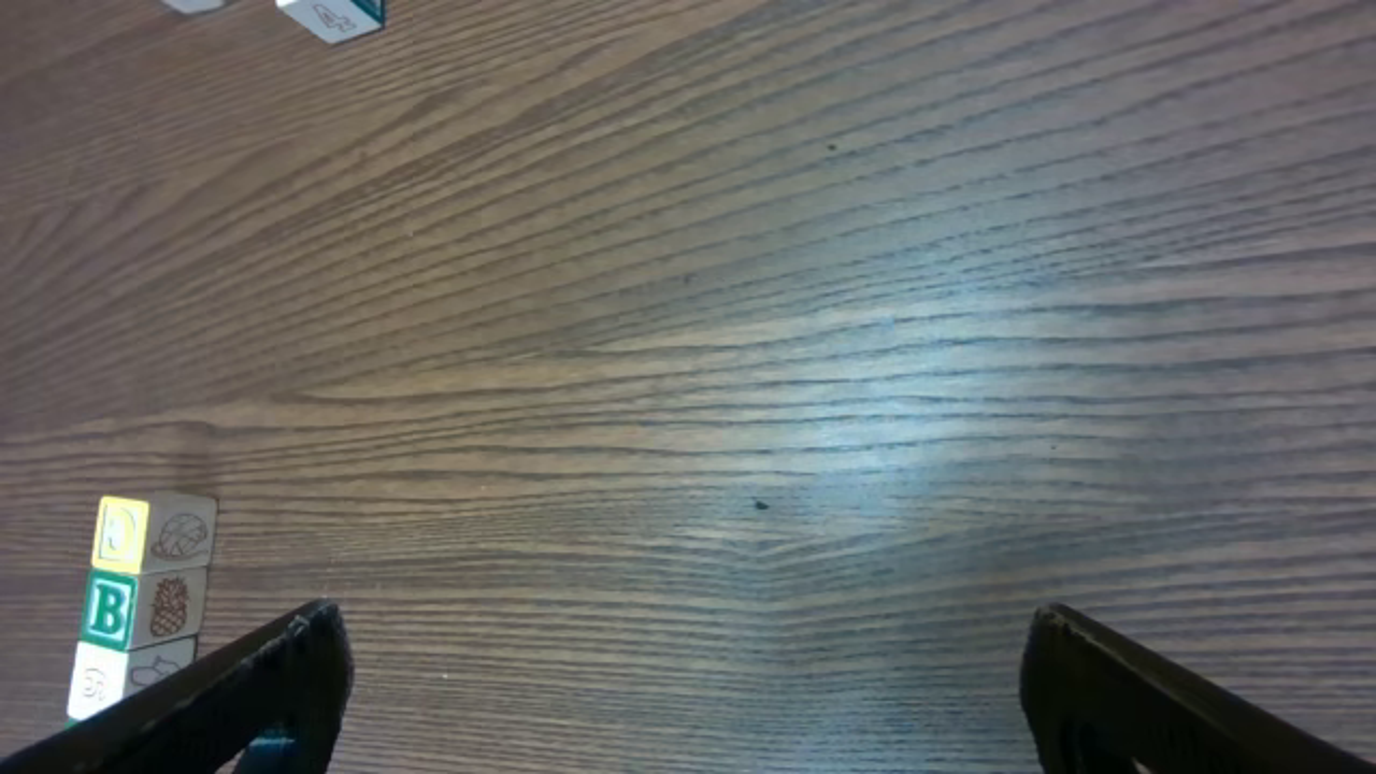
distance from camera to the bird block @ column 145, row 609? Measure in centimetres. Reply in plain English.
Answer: The camera sees the bird block @ column 145, row 609 at a depth of 28.1 centimetres.
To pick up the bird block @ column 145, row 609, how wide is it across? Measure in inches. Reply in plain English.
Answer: The bird block @ column 145, row 609 measures 1.1 inches across.
